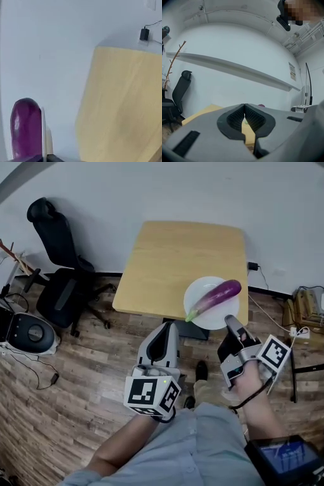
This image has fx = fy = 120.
> Estimate the distance between the camera and the point at (89, 25). Report lengths in inches. No need to be exact.
29
> If I'm looking through this camera, how far away is the table near (137, 106) (inches)? No need to be exact.
13
> Tell me the distance from the camera to the eggplant near (26, 128). Report lengths in inches. No need to be exact.
5
> What is the distance between the camera and the point at (58, 69) (inches)? No need to be exact.
30
> Distance of the point at (131, 4) from the lens (inches)? No need to be exact.
30
> Give the depth of the point at (92, 136) relative to the camera. Report lengths in inches. No need to be exact.
22
> How far is the table near (137, 106) from the eggplant near (26, 128) (inches)? No need to be exact.
12
> Check if the point at (94, 137) is closer to camera than the point at (101, 150). Answer yes or no.
No.
